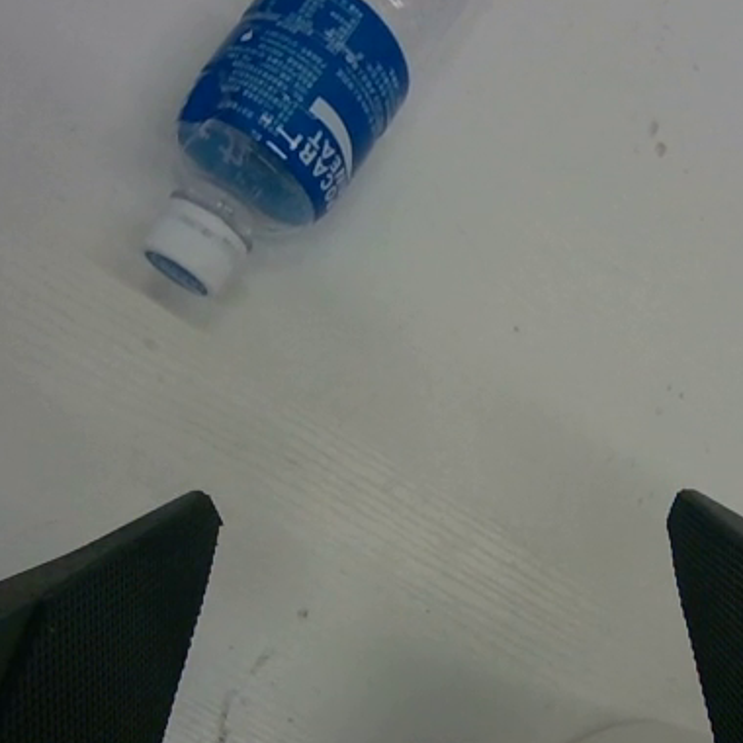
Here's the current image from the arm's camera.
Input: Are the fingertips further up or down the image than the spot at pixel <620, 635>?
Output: Up.
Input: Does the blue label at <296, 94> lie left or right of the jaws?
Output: Left.
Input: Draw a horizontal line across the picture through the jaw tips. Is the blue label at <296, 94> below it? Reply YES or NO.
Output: NO.
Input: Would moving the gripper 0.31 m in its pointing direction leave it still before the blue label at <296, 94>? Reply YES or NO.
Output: NO
